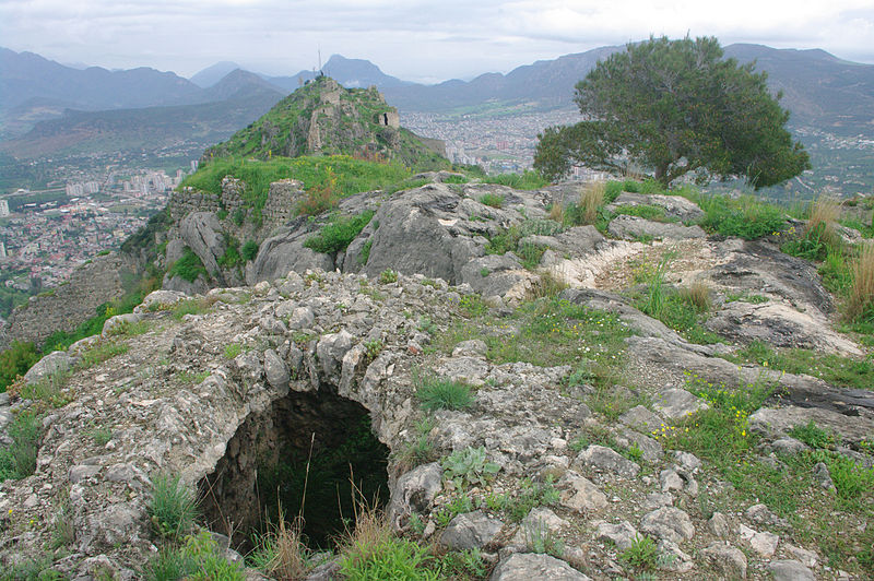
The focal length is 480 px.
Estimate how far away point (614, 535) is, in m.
2.955
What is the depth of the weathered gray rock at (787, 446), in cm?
357.2
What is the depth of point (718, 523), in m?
2.984
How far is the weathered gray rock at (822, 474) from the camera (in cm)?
329.3
